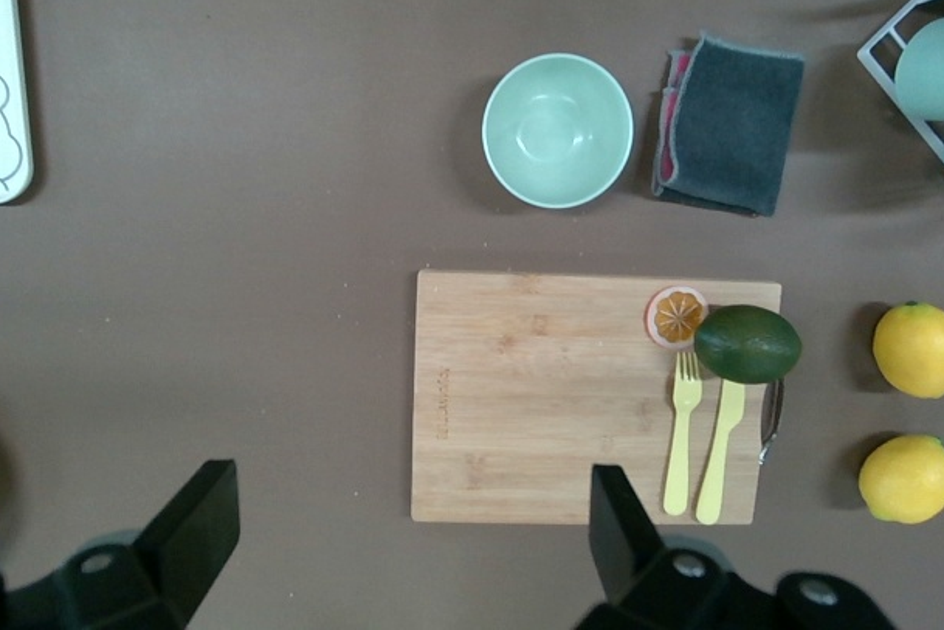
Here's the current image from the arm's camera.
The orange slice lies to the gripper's right.
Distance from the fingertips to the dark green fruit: 402 mm.
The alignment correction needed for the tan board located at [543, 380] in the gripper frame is 90 mm to the right and 92 mm down.
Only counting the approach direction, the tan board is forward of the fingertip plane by 368 mm.
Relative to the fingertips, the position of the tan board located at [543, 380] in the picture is higher.
